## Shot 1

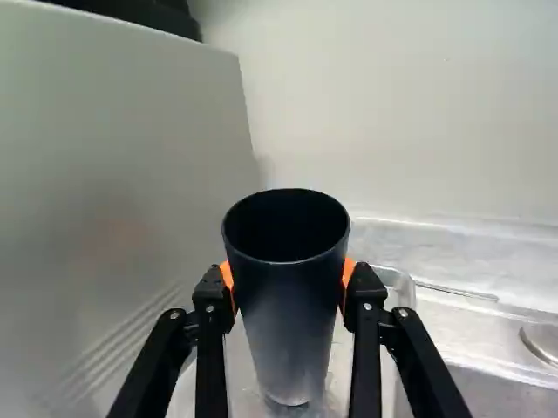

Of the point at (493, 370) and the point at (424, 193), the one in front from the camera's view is the point at (493, 370).
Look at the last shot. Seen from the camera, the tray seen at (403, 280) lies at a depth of 29.2 cm.
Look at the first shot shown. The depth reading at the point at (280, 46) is 30.3 cm.
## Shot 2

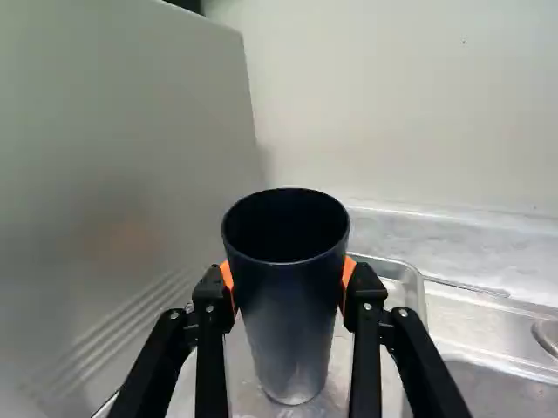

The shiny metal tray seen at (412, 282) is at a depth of 27.3 cm.
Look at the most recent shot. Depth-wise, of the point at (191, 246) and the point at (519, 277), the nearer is the point at (191, 246).
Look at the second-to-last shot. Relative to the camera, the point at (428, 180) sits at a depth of 29.3 cm.
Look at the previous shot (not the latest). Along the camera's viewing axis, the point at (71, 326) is 14.5 cm out.
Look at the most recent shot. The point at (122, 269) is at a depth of 16.7 cm.
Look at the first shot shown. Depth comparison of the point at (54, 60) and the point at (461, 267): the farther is the point at (461, 267).
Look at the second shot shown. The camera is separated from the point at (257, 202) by 13.7 cm.
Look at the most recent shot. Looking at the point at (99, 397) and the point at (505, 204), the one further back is the point at (505, 204).
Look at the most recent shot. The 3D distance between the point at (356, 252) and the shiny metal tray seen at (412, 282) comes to 9.3 cm.
